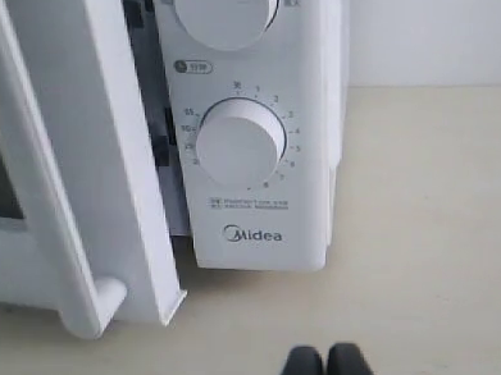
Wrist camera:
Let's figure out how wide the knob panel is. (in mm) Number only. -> 44
